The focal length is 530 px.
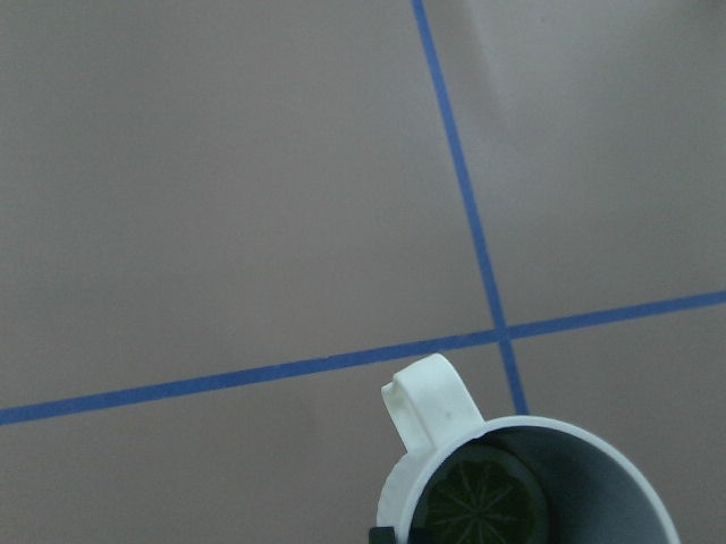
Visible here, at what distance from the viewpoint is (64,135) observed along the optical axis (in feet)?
1.32

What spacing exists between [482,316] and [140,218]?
0.870 ft

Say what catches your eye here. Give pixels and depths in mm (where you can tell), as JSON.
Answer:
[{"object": "dark lemon slice", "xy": [479, 499], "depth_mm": 218}, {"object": "cup", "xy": [590, 477]}]

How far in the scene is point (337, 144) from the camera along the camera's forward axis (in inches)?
16.99

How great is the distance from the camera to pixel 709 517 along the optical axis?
371 millimetres

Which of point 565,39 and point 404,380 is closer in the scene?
point 404,380

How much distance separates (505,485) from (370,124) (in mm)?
315

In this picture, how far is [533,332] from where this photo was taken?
39.9 cm

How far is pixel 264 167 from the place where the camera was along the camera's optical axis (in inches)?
16.40

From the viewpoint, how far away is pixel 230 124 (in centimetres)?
42.5

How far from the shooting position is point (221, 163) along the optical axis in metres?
0.41

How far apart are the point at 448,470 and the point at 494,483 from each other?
0.02 m

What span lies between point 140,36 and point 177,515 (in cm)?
37.4

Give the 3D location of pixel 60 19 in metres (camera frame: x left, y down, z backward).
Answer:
(0.252, -0.213, -0.436)

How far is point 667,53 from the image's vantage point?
513 millimetres

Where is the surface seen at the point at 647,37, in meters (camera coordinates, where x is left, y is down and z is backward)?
(-0.279, -0.233, -0.516)

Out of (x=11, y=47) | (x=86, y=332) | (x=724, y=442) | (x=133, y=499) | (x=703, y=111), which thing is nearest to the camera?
(x=133, y=499)

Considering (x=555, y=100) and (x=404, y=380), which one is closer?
(x=404, y=380)
